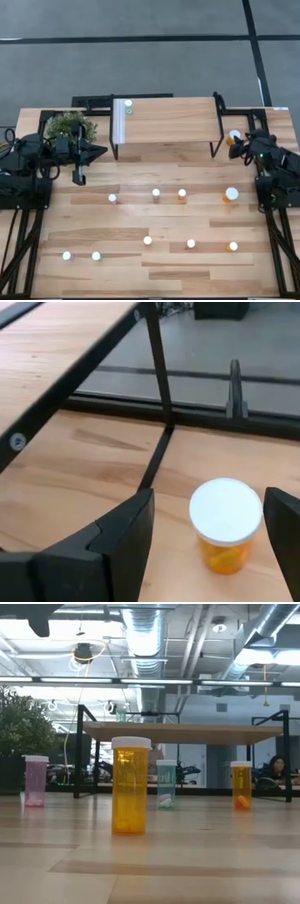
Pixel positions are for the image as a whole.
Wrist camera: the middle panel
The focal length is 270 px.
What is the projected distance from the fingertips to the small orange bottle seen at x=225, y=525 along the approach direction? Tell me briefly. -> 0.044 metres or so.
The small orange bottle seen at x=225, y=525 is to the right of the end effector, true? True or false? -> true
